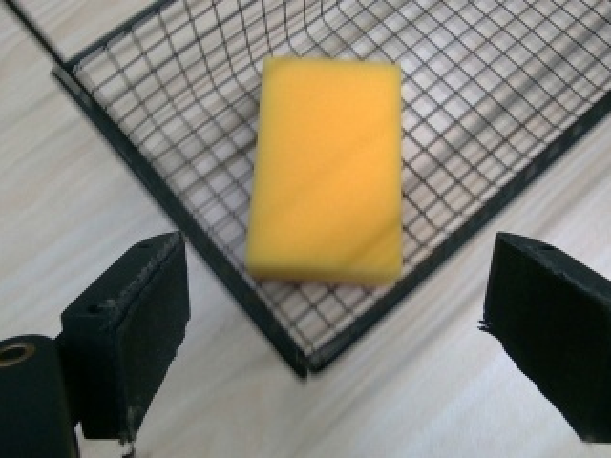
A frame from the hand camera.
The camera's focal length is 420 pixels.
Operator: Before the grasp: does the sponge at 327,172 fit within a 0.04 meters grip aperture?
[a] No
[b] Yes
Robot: a
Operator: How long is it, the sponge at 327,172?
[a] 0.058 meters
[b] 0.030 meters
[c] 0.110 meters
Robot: c
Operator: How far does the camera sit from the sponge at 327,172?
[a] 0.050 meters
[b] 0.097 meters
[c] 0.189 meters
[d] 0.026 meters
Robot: c
